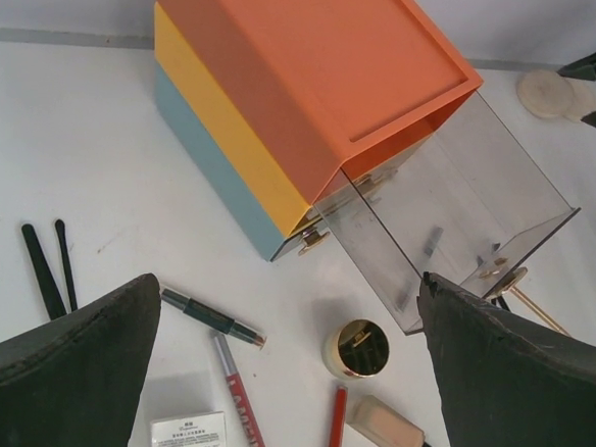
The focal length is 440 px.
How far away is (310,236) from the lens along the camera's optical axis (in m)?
0.454

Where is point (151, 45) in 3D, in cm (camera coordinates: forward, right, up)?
(54.5, -18.2, 22.2)

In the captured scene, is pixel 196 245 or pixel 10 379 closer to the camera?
pixel 10 379

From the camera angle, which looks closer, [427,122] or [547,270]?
[427,122]

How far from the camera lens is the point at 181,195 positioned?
1.570 ft

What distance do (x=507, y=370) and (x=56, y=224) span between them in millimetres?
439

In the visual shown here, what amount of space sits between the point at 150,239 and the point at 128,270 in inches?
1.55

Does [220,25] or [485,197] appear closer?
[220,25]

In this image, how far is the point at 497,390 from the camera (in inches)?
3.63

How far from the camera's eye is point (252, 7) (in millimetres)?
319

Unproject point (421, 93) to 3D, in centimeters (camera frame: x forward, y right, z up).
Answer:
(33.5, 9.4, 9.9)

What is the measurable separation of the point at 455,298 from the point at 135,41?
546 mm

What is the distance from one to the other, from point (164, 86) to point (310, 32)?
20.0cm

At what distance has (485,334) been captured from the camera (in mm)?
98

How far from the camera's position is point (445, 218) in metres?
0.376

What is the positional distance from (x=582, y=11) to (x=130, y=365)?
32.28 inches

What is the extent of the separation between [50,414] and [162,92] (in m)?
0.441

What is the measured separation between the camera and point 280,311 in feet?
1.508

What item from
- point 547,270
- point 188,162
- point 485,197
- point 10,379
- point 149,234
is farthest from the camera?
point 547,270

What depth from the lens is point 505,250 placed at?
352 millimetres

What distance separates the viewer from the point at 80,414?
92 millimetres

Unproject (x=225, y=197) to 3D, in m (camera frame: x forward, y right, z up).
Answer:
(0.477, -0.079, 0.028)

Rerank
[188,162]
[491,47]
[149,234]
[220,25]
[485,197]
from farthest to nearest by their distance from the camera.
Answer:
[491,47] > [188,162] > [149,234] > [485,197] > [220,25]
